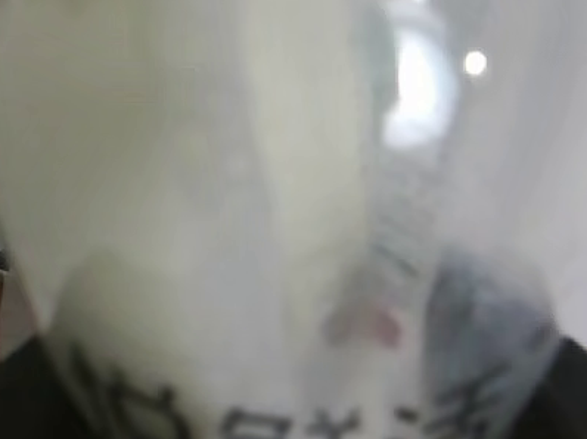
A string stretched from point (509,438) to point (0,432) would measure fifty-six millimetres.
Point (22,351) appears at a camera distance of eighty-nine millimetres.
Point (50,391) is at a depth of eighty-one millimetres.
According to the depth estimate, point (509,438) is eighty-eight millimetres from the camera.
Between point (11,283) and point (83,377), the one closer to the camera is point (83,377).
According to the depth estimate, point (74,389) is eighty-three millimetres from the camera.
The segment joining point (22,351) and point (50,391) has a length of eleven millimetres.
